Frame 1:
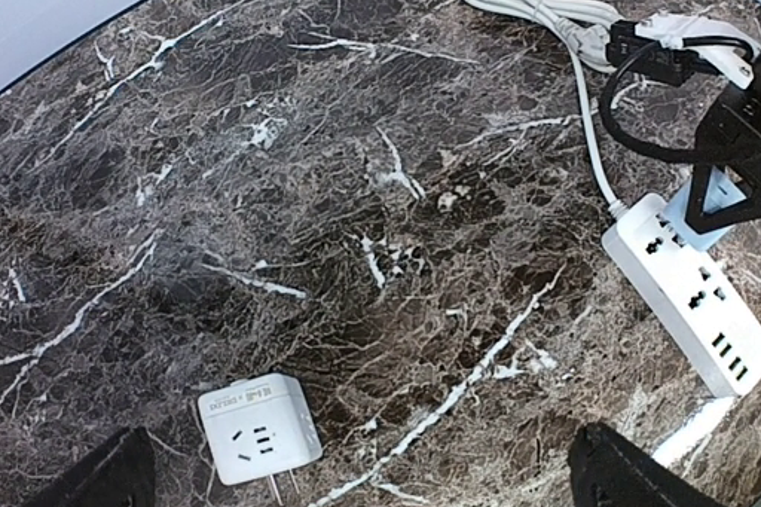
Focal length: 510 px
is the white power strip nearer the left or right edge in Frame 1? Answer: right
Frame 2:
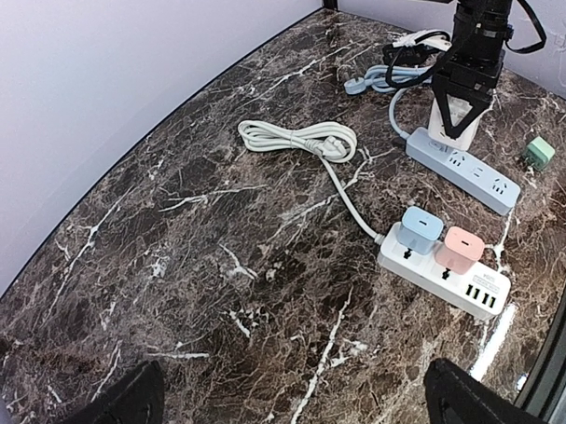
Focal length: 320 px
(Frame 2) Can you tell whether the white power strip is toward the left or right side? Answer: right
